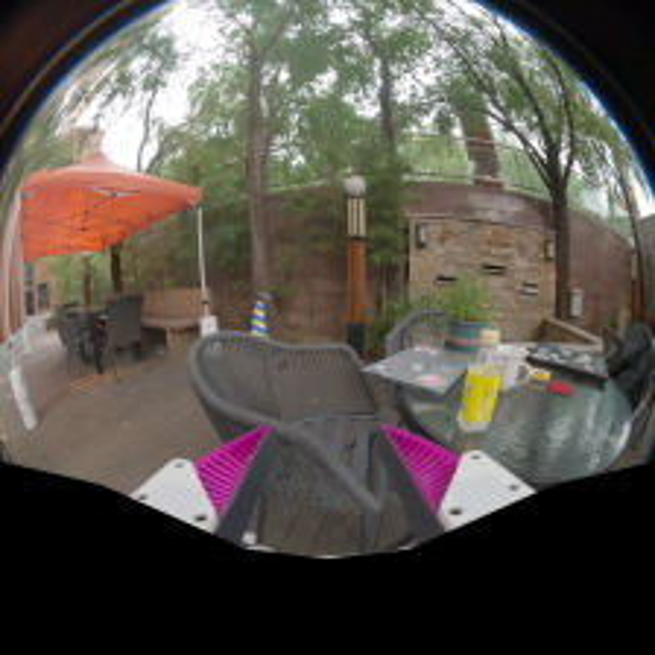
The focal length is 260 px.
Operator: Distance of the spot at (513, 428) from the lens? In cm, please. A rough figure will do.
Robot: 34 centimetres
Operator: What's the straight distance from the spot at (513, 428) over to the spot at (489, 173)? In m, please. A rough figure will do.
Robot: 4.13 metres
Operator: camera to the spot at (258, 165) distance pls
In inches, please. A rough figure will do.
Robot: 107 inches
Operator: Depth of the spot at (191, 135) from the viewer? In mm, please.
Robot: 2594 millimetres
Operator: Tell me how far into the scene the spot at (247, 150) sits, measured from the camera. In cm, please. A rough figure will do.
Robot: 264 centimetres
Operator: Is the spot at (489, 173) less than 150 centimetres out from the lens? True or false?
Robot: false
